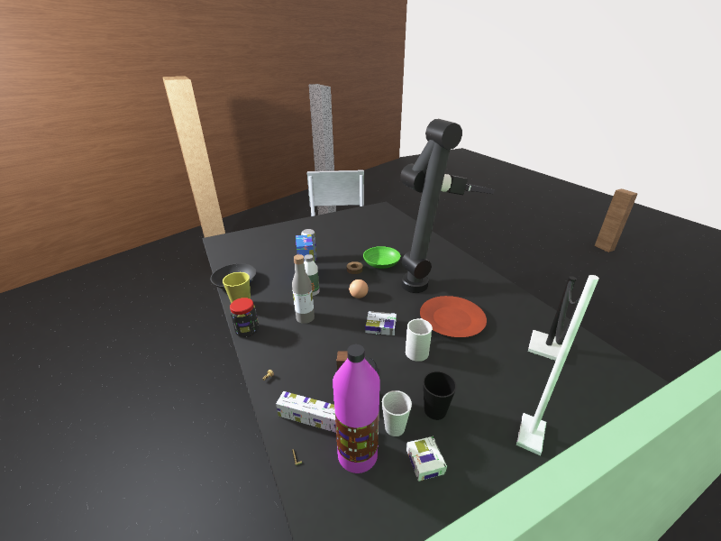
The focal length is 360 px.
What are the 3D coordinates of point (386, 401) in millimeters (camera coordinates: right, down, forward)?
(59, 301, 828)

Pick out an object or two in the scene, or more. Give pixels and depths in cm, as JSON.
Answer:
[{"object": "box", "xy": [380, 323], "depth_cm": 112.7}, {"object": "bowl", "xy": [381, 257], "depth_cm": 152.3}, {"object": "mug", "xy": [418, 342], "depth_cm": 99.1}, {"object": "cup", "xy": [439, 388], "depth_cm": 88.8}]

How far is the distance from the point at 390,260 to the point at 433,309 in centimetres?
35.6

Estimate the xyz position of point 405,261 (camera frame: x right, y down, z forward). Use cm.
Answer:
(16.0, -3.4, 129.7)

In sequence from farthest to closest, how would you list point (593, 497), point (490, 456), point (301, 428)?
point (301, 428)
point (490, 456)
point (593, 497)

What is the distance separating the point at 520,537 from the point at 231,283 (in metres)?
1.169

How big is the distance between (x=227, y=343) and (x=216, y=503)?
3.257 ft

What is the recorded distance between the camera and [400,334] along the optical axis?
1127 mm

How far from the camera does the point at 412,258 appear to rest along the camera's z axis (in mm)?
1269

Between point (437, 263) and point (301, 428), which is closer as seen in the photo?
point (301, 428)

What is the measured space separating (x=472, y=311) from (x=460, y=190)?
0.409m

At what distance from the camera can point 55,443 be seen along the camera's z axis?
1758mm

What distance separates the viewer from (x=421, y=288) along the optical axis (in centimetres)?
130.1

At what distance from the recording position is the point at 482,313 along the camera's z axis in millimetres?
1184

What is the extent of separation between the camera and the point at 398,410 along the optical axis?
852 mm

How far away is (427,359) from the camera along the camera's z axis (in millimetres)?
1035

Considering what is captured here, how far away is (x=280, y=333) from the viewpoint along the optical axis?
1134 mm

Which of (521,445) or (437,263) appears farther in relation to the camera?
(437,263)
